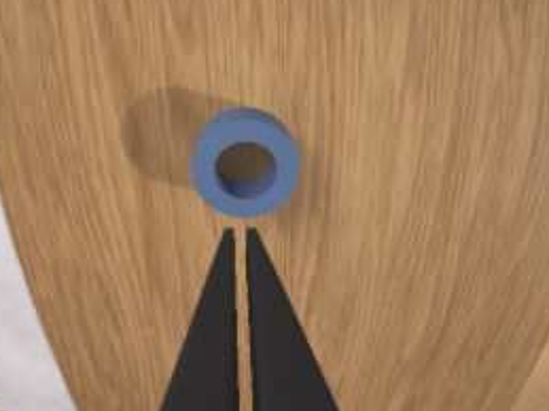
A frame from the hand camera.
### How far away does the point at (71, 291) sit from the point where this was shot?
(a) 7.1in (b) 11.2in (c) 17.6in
b

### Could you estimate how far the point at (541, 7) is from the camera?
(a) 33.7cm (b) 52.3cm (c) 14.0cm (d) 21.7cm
d

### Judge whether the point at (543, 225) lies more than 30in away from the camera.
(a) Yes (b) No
b

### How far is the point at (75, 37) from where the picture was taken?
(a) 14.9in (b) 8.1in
b

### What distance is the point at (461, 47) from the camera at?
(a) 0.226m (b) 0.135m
a

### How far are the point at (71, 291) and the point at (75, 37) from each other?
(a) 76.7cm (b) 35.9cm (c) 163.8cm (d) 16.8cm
d

